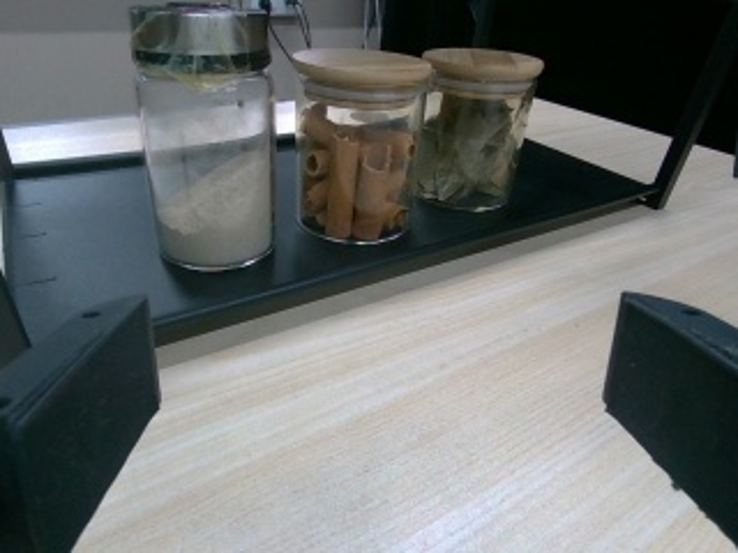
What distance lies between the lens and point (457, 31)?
143.5 centimetres

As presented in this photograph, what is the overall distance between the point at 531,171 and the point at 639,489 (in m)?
0.300

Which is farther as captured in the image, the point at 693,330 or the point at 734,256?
the point at 734,256

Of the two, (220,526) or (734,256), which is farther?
(734,256)

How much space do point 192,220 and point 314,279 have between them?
0.065m

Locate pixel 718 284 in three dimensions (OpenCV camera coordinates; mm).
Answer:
(205, 5, 305)

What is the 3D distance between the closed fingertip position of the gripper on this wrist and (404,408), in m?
0.093

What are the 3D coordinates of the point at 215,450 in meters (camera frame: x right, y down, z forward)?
(-0.053, 0.060, 0.169)

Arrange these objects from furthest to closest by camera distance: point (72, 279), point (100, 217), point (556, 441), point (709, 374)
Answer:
point (100, 217)
point (72, 279)
point (556, 441)
point (709, 374)

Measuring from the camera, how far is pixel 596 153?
52.3 centimetres

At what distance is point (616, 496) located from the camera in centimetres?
17.1

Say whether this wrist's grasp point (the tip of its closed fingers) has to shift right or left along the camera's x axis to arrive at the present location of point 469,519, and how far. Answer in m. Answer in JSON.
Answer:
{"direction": "right", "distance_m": 0.028}

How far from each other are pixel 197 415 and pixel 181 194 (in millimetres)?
106

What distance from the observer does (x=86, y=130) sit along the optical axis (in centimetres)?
46.9

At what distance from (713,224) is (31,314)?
17.50 inches

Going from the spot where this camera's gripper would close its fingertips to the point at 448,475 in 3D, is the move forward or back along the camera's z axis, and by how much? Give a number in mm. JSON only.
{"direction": "forward", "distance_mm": 57}

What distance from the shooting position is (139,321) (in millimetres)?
83

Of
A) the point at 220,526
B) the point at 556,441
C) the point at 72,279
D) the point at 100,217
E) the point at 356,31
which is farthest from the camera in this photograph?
the point at 356,31

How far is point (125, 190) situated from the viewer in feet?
1.082

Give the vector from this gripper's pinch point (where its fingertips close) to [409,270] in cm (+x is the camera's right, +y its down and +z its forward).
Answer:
(1.9, -1.1, 16.8)

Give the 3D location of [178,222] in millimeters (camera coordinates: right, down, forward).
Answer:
(-93, -26, 238)

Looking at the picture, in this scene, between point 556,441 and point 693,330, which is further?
point 556,441

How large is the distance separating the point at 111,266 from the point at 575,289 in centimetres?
25.1

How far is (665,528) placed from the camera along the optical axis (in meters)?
0.163

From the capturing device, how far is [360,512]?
0.512 ft

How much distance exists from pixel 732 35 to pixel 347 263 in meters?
0.278

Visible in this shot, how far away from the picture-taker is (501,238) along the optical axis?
0.312 metres
